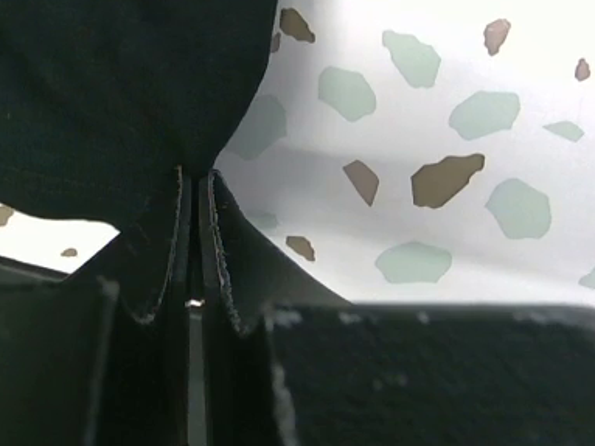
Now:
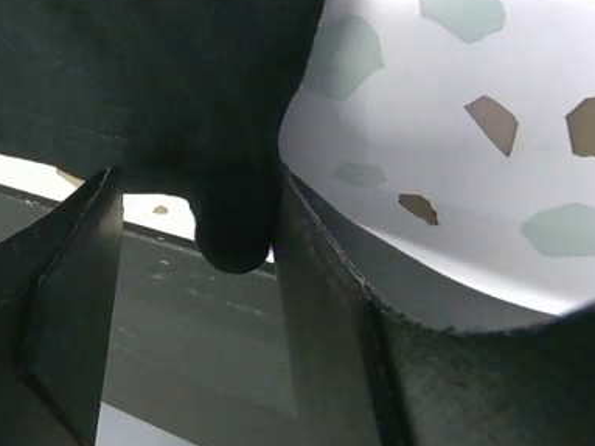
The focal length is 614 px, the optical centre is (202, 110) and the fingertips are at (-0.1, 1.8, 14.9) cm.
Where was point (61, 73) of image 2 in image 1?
out of view
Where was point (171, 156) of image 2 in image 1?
[99, 197]
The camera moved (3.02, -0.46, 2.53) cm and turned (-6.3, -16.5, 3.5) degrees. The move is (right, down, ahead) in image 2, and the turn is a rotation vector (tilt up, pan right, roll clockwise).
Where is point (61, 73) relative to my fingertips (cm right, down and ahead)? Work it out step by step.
In image 1: out of view, so can't triangulate
Depth ≈ 15.9 cm
Right of the camera = (x − centre x) × depth ÷ focal length = (61 − 202) × 15.9 ÷ 614 = -3.7 cm
Down from the camera = (y − centre y) × depth ÷ focal length = (73 − 110) × 15.9 ÷ 614 = -1.0 cm
From the fingertips = (right, down, depth) − fingertips = (-3.7, -1.0, 15.9) − (-0.1, 1.8, 14.9) = (-3.6, -2.8, 1.0) cm
Between the fingers? no
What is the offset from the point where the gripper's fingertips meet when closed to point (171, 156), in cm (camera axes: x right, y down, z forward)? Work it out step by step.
In image 1: (99, 197)
Lens distortion: small
Without the rotation = (99, 197) rotated by (6.3, 16.5, -3.5) degrees = (281, 129)
Disparity in x = 281 − 171 = 110 px
Pixels from centre = 281 − 202 = 79 px
Depth = (focal length × move right − pixels from centre × move ahead) ÷ disparity = (614 × 3.02 − 79 × 2.53) ÷ 110 = (1854.28 − 199.87) ÷ 110 = 1654.41 ÷ 110 = 15.0 cm
Right of the camera = (x − centre x) × depth ÷ focal length = (171 − 202) × 15.0 ÷ 614 = -0.8 cm
Down from the camera = (y − centre y) × depth ÷ focal length = (156 − 110) × 15.0 ÷ 614 = 1.1 cm
From the fingertips = (right, down, depth) − fingertips = (-0.8, 1.1, 15.0) − (-0.1, 1.8, 14.9) = (-0.7, -0.7, 0.1) cm
Between the fingers? maybe
